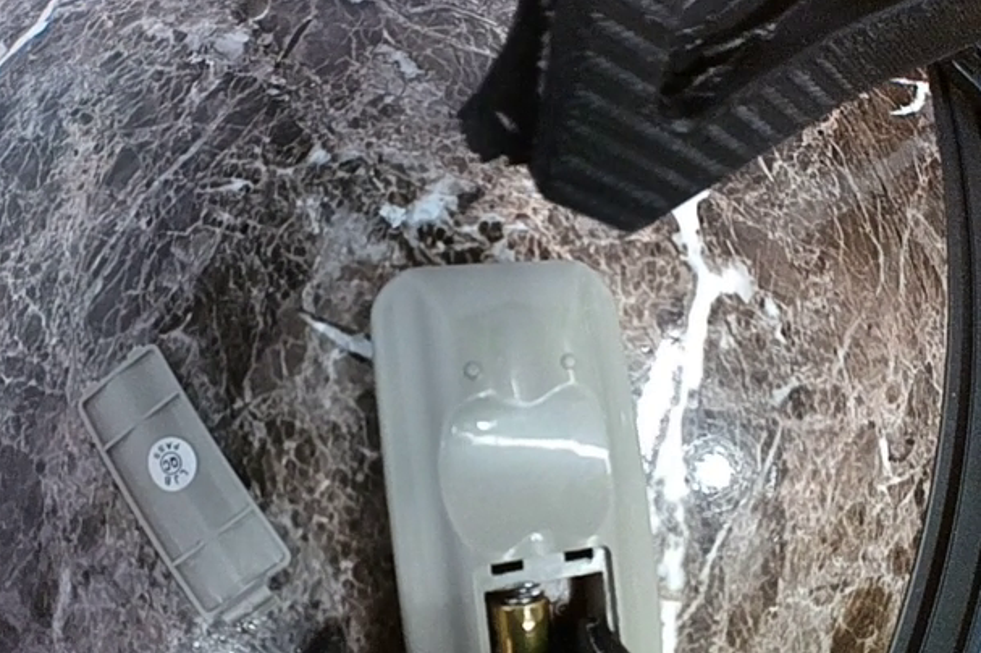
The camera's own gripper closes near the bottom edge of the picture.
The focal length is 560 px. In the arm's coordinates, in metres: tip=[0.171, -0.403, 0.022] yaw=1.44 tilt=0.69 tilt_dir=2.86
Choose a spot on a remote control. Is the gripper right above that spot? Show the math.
Remote control: pixel (505, 433)
Going straight down, the gripper lands at: (463, 648)
Offset right in the picture ≈ 0.006 m
Offset up in the picture ≈ 0.039 m
Picture right, in the arm's axes = (cos(yaw), sin(yaw)) = (cos(1.44), sin(1.44)) = (0.130, 0.991)
Picture up, in the arm's axes = (-sin(yaw), cos(yaw)) = (-0.991, 0.130)
Move = offset right * picture right + offset up * picture up = 0.006 * (0.130, 0.991) + 0.039 * (-0.991, 0.130) = (-0.038, 0.011) m
New position = tip + move = (0.171, -0.403) + (-0.038, 0.011) = (0.133, -0.392) m
Distance to move = sqrt((-0.038)^2 + 0.011^2) = 0.040 m
Lined up (within 0.02 m)? 0.040 >= 0.02, so no
